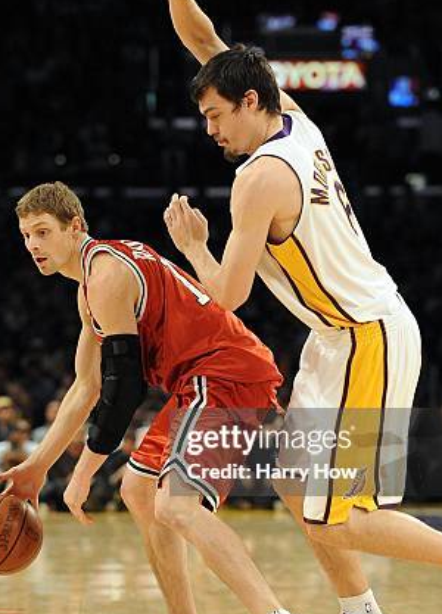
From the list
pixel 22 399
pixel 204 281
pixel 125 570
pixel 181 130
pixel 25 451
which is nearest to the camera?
pixel 204 281

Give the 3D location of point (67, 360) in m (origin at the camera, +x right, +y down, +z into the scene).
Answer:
(-2.09, 0.72, 18.90)

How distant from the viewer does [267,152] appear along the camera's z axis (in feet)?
14.7

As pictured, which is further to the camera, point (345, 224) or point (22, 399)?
point (22, 399)

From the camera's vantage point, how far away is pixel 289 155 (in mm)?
4495

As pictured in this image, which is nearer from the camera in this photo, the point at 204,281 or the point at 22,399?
the point at 204,281

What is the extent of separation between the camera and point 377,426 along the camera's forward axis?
15.0 feet

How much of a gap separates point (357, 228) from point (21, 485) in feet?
5.01

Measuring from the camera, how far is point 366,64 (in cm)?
1864

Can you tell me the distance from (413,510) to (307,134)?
9.33 meters

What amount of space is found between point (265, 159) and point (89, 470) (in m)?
1.27

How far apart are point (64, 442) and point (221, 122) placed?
4.24 feet

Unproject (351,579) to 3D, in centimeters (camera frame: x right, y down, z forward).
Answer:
(46, 96, 489)

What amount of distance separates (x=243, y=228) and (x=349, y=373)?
61cm

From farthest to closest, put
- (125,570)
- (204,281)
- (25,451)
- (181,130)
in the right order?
(181,130) → (25,451) → (125,570) → (204,281)

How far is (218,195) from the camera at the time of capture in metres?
20.3

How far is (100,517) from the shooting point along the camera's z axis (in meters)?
13.3

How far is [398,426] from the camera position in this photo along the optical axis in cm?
462

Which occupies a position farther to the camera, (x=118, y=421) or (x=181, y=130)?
(x=181, y=130)

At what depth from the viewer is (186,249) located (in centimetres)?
449

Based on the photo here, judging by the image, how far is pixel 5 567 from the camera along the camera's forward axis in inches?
195

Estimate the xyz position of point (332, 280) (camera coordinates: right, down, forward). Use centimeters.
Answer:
(36, -9, 450)

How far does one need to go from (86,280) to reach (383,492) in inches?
49.4
